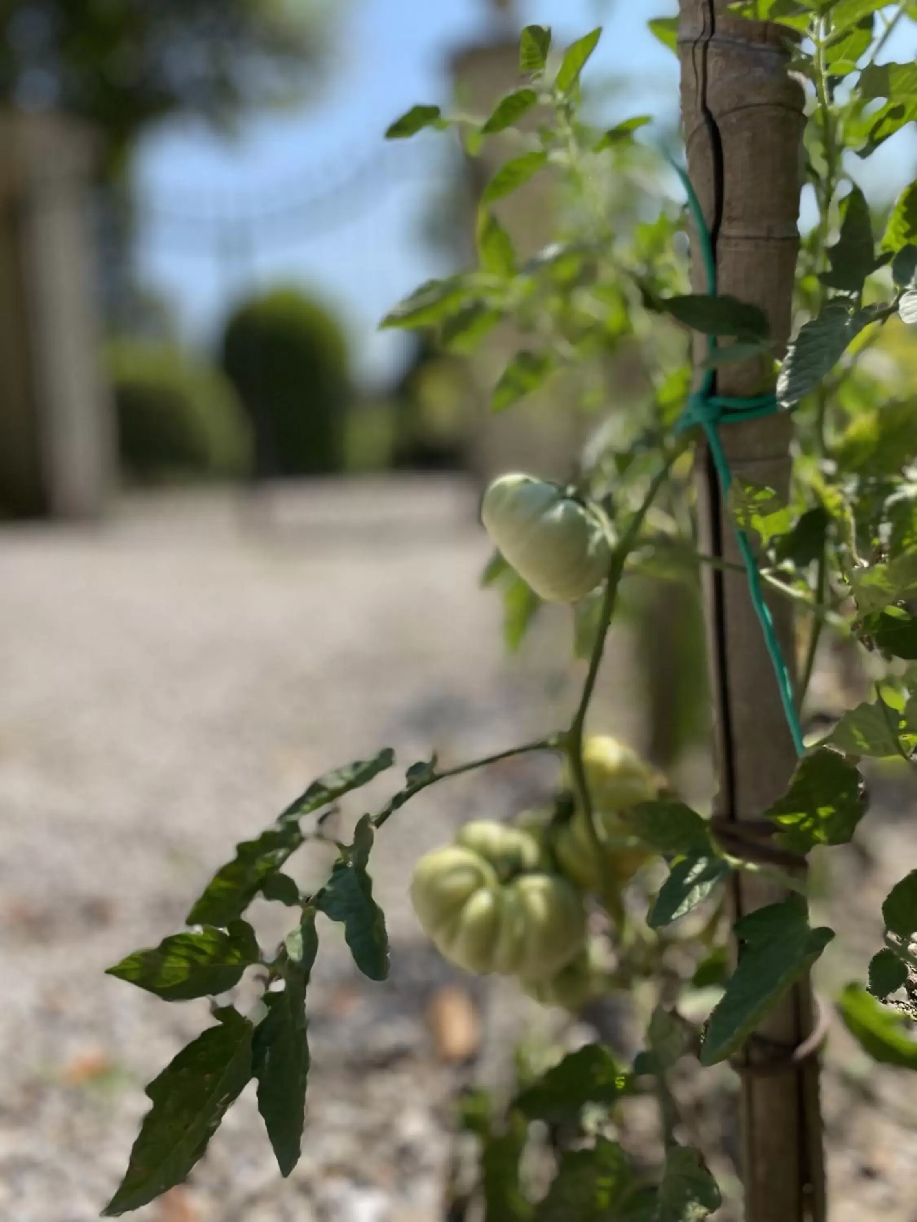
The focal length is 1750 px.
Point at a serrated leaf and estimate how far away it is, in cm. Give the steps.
Location: (286, 1051)
Edges: (281, 1173), (308, 912)
Apparent span = √((308 - 281)² + (1173 - 912)²) = 262 px
Physical span ≈ 8.3 cm
Distance = focal length · physical span / apparent span = 1750 · 8.3 / 262 = 55.4 cm
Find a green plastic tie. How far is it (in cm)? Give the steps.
Location: (710, 420)
Edges: (676, 166), (799, 753)
Apparent span = √((799 - 676)² + (753 - 166)²) = 600 px
Physical span ≈ 21.7 cm
Distance = focal length · physical span / apparent span = 1750 · 21.7 / 600 = 63.3 cm
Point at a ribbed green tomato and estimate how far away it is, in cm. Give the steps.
Location: (498, 907)
Edges: (416, 865), (578, 950)
Apparent span = √((578 - 416)² + (950 - 865)²) = 183 px
Physical span ≈ 7.7 cm
Distance = focal length · physical span / apparent span = 1750 · 7.7 / 183 = 73.6 cm
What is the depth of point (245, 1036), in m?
0.564
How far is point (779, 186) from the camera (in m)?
0.615
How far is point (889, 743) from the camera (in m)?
0.548
